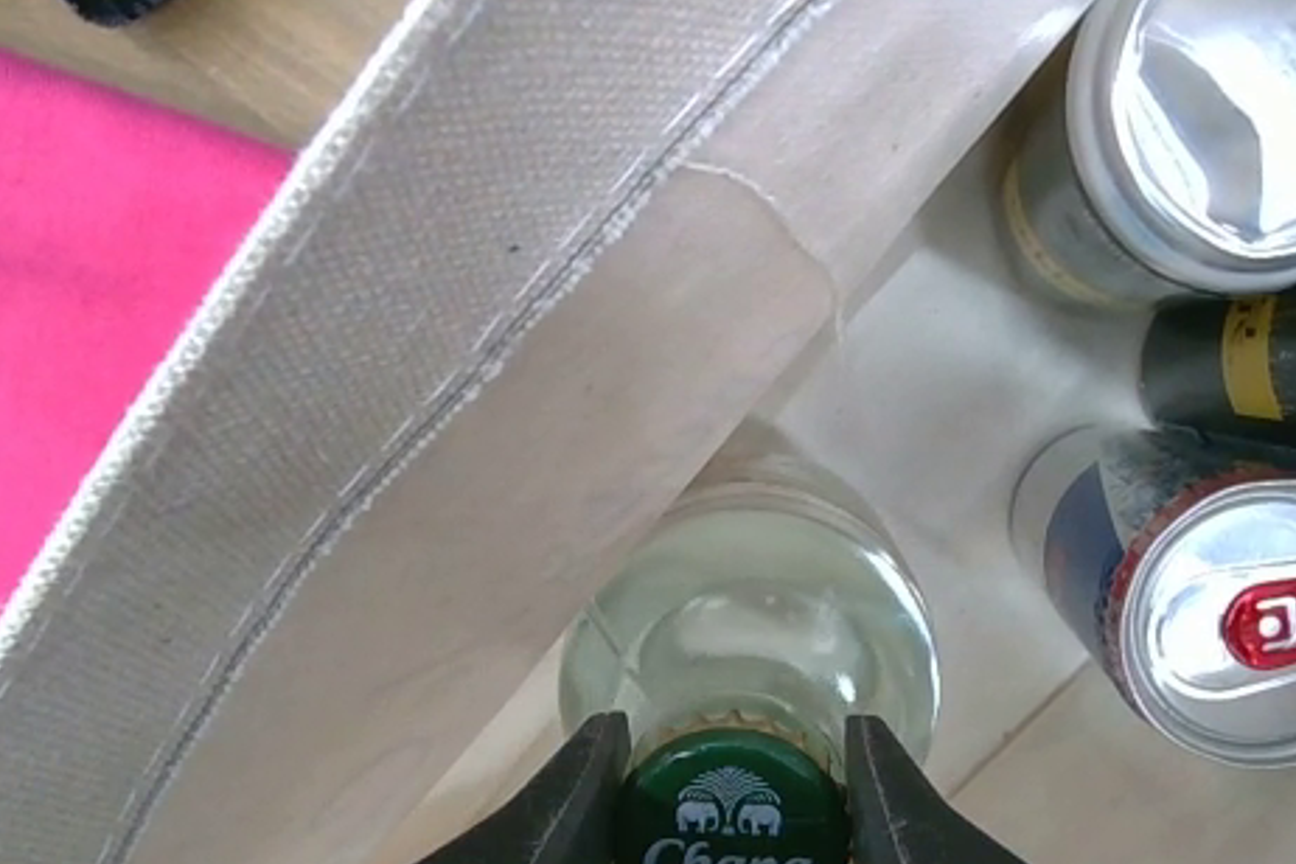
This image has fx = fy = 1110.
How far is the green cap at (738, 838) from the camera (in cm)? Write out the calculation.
Physical span ≈ 2.1 cm
Edge pixels: (615, 838), (848, 838)
Span in the image = 848 - 615 = 233 px
Distance = focal length · physical span / span in the image = 1110 · 2.1 / 233 = 10.0 cm
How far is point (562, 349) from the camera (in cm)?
10.1
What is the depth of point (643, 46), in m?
0.080
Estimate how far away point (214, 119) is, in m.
0.307
